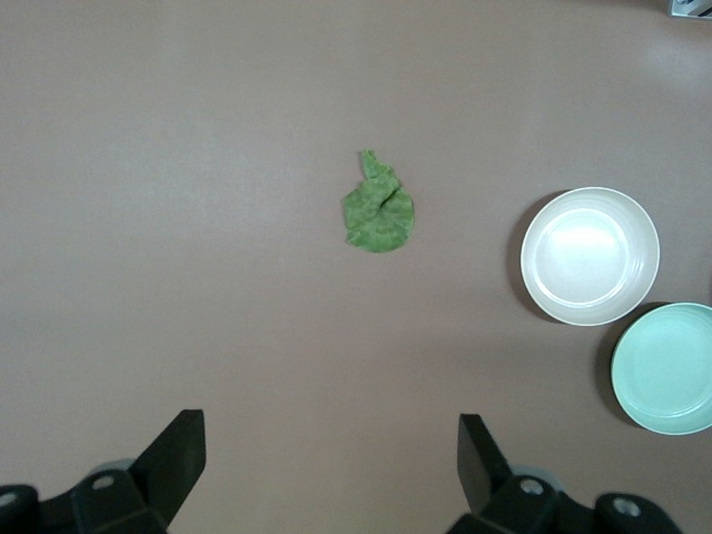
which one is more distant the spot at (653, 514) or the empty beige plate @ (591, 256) the empty beige plate @ (591, 256)
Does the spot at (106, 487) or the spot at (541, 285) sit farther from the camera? the spot at (541, 285)
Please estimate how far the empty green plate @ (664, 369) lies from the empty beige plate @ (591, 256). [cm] 20.9 cm
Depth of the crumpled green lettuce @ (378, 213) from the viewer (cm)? 62.0 cm
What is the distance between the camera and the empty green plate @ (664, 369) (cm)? 64.1 cm
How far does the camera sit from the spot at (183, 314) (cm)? 63.8 cm
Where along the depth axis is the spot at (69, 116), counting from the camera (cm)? 61.1 cm
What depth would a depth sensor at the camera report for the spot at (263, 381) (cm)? 64.8 cm
